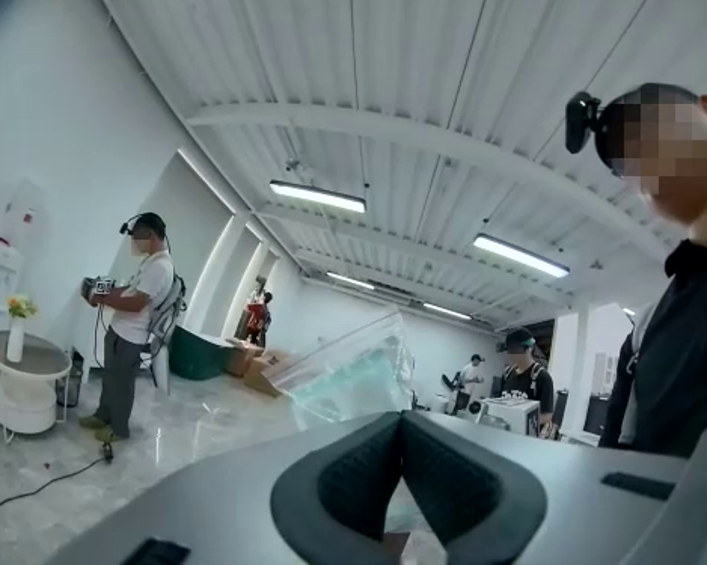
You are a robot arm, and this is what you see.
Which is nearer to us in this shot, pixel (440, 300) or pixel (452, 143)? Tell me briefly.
Looks like pixel (452, 143).
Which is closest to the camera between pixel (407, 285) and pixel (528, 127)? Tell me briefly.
Pixel (528, 127), by the look of it.
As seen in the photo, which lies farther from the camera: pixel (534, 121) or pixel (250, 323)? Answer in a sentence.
The farther one is pixel (250, 323).
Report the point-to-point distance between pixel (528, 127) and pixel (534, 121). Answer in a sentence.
It comes to 0.2 feet.
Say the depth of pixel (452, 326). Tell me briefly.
15.3 feet.
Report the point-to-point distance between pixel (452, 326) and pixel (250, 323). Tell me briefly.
Straight line: 13.9 feet.
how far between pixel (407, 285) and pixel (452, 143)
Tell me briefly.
Approximately 11.0 feet.
